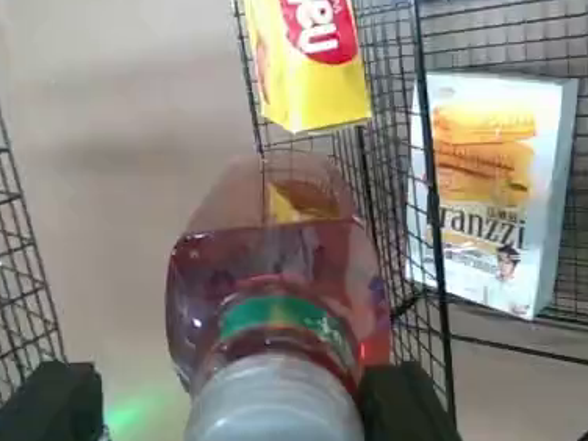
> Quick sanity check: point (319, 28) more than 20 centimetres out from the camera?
Yes
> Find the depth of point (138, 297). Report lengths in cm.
About 82.7 centimetres
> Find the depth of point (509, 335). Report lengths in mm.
About 485 millimetres
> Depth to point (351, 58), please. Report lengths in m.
About 0.256 metres
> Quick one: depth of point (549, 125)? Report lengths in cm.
About 36.7 centimetres
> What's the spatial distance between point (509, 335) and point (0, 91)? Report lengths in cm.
About 79.6 centimetres
